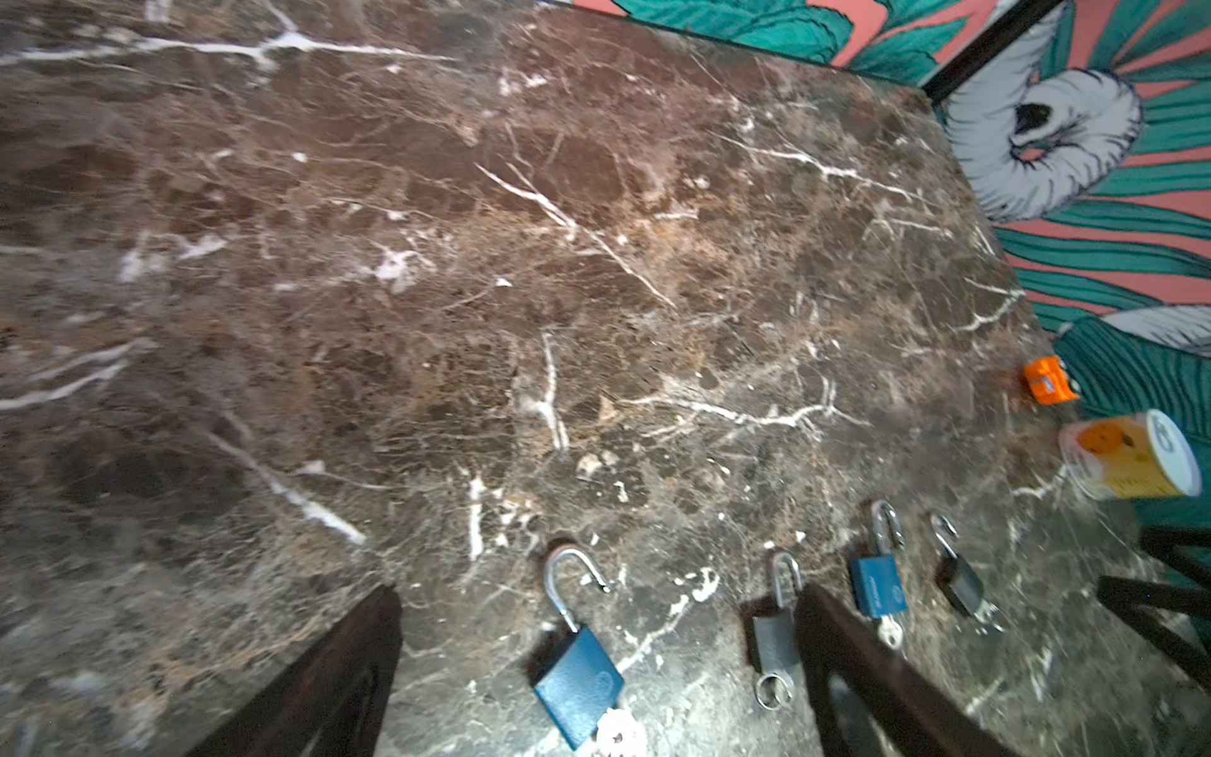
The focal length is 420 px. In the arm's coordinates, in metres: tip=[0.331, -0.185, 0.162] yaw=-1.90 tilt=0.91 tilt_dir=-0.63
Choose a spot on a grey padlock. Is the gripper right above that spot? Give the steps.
Grey padlock: pixel (776, 642)
Where the gripper would land: (485, 577)
Offset right in the image ≈ 0.173 m
Offset up in the image ≈ -0.036 m
Image right, in the arm's axes = (cos(yaw), sin(yaw)) = (cos(-1.90), sin(-1.90)) = (-0.323, -0.946)
Image up, in the arm's axes = (-sin(yaw), cos(yaw)) = (0.946, -0.323)
Move = offset right × image right + offset up × image up = 0.173 × (-0.323, -0.946) + (-0.036) × (0.946, -0.323) = (-0.090, -0.152) m
Goal = tip + move = (0.331, -0.185) + (-0.090, -0.152) = (0.241, -0.337) m
Length of the move = √((-0.090)² + (-0.152)²) = 0.177 m
Lined up (within 0.02 m)? 0.177 ≥ 0.02, so no
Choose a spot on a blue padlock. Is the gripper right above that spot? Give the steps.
Blue padlock: pixel (872, 571)
Where the gripper would land: (485, 577)
Offset right in the image ≈ 0.262 m
Offset up in the image ≈ -0.002 m
Image right, in the arm's axes = (cos(yaw), sin(yaw)) = (cos(-1.90), sin(-1.90)) = (-0.323, -0.946)
Image up, in the arm's axes = (-sin(yaw), cos(yaw)) = (0.946, -0.323)
Move = offset right × image right + offset up × image up = 0.262 × (-0.323, -0.946) + (-0.002) × (0.946, -0.323) = (-0.087, -0.247) m
Goal = tip + move = (0.331, -0.185) + (-0.087, -0.247) = (0.244, -0.432) m
Length of the move = √((-0.087)² + (-0.247)²) = 0.262 m
Lined up (within 0.02 m)? 0.262 ≥ 0.02, so no
